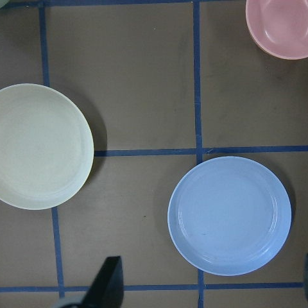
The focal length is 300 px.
> From the wrist camera view, how far is the blue plate at (230,215) from the fingertips? (in centimetres) A rough figure will do.
35 cm.
> Right or left: which way to slide the gripper toward the cream plate at (34,145)?
Left.
> Determine if the end effector, advanced 20 cm along its pointing direction, would still be short of the cream plate at (34,145).
Yes.
> Up or down relative to the camera picture to get the arm pointing at the cream plate at (34,145)?
Up.
